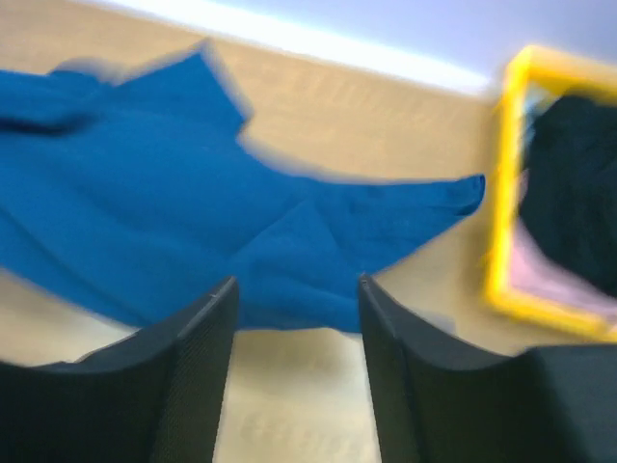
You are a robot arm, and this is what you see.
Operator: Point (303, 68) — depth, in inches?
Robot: about 22.2 in
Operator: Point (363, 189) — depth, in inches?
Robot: about 18.3 in
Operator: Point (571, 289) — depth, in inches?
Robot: about 15.7 in
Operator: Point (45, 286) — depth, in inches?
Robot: about 15.2 in
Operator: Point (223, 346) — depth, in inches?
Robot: about 4.9 in
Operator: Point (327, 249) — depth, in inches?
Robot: about 15.8 in
